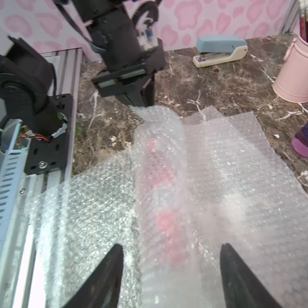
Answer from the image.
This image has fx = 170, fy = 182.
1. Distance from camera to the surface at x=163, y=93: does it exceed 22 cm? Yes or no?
Yes.
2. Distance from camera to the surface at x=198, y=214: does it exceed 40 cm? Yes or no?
No.
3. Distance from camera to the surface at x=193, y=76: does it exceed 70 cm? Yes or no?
No.
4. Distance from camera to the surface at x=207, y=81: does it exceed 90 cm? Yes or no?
No.
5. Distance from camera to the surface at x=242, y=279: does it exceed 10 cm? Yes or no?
No.
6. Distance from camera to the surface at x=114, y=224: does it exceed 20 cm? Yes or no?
Yes.
